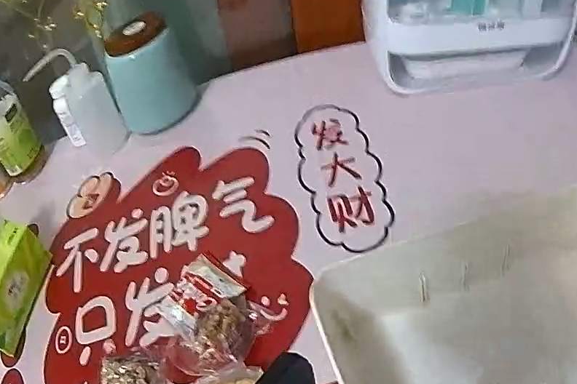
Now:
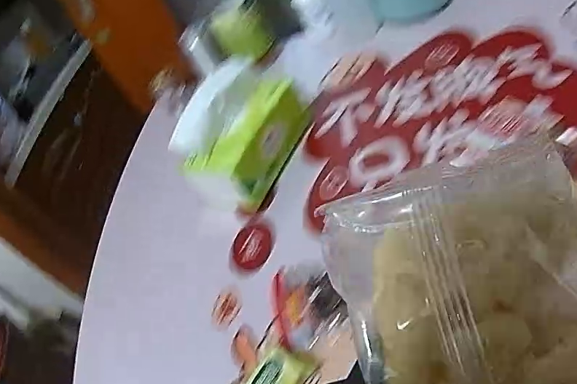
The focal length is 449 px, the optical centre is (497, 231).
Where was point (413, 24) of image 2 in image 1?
[155, 137]
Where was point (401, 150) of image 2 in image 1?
[111, 312]
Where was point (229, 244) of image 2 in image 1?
out of view
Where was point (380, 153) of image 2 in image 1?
[99, 311]
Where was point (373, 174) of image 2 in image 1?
[90, 337]
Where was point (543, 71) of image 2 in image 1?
[248, 215]
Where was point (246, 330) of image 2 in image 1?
out of view
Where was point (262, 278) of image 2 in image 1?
out of view
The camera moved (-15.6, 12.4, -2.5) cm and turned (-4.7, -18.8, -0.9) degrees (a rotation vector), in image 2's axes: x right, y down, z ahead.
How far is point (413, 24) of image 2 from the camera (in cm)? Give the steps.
In image 1: (155, 137)
Lens distortion: too large to triangulate
Depth ~ 57.6 cm
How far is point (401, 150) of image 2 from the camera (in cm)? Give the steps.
In image 1: (111, 312)
Lens distortion: too large to triangulate
Depth ~ 44.5 cm
